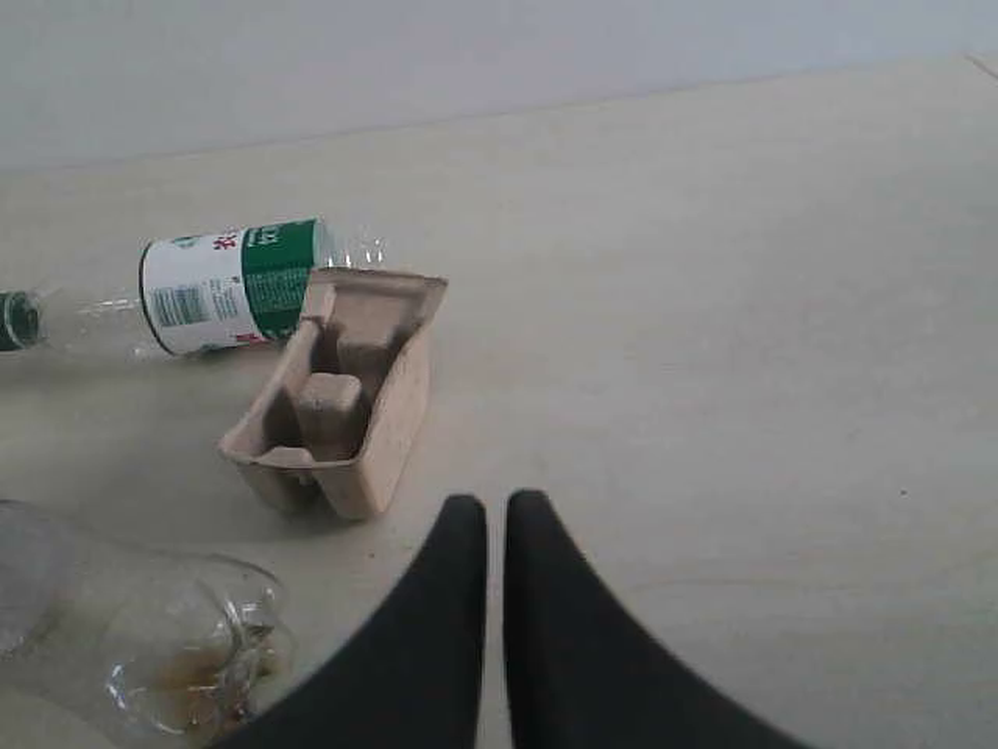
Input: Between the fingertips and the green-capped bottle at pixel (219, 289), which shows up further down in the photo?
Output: the fingertips
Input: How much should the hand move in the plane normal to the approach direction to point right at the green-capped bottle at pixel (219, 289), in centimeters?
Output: 14.0 cm to the left, 4.2 cm down
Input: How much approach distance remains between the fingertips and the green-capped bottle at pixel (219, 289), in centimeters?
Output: about 28.5 cm
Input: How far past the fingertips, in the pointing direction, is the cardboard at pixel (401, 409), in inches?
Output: about 8.2 in
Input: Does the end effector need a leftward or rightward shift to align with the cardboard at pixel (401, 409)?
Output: left
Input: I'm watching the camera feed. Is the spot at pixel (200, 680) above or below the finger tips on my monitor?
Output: below
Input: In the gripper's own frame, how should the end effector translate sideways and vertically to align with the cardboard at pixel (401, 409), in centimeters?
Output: 3.9 cm to the left, 7.5 cm down
